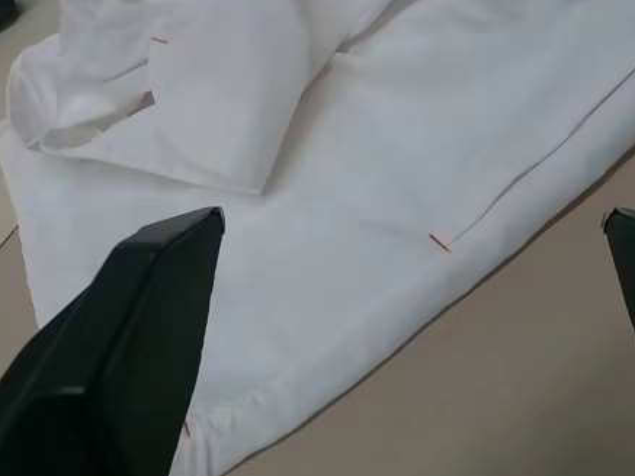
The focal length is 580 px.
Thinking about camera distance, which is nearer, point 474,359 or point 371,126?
point 474,359

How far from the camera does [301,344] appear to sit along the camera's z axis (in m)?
0.21

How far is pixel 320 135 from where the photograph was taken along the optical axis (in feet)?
0.83

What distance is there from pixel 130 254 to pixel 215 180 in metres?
0.19

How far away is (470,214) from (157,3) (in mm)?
232

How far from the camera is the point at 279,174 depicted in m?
0.25

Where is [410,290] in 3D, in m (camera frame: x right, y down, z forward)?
(0.032, 0.018, 0.200)

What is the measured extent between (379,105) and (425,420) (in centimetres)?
13.3

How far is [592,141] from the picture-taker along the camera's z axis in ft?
0.65

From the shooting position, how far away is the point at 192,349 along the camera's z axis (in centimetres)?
8.8

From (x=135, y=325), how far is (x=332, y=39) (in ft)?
0.78

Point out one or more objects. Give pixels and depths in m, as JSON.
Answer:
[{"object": "shorts", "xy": [374, 108], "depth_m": 0.248}]

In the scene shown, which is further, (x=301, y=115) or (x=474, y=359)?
(x=301, y=115)

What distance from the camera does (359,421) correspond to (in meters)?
0.19

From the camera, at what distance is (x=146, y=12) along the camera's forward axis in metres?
0.33

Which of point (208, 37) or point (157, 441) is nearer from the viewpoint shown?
point (157, 441)

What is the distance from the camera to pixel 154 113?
0.30 m

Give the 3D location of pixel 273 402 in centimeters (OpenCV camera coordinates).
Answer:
(-1.5, 5.7, 20.5)
